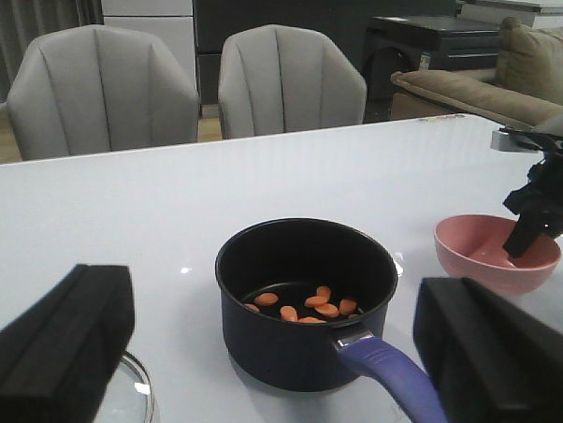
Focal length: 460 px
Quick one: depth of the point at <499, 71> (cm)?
192.5 cm
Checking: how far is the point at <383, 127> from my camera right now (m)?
1.066 m
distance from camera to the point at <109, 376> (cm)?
9.6 cm
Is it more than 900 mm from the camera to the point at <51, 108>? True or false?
true
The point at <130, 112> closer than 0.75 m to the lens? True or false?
false
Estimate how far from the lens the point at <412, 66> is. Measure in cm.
210.0 cm
